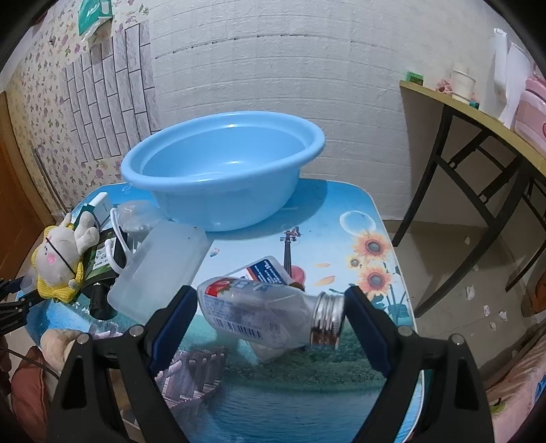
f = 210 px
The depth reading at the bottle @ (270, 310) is 3.6 inches.
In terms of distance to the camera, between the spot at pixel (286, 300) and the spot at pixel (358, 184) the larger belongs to the spot at pixel (358, 184).
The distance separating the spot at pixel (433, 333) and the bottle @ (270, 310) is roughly 35.6 inches.
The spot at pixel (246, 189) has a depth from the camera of 7.2 inches.
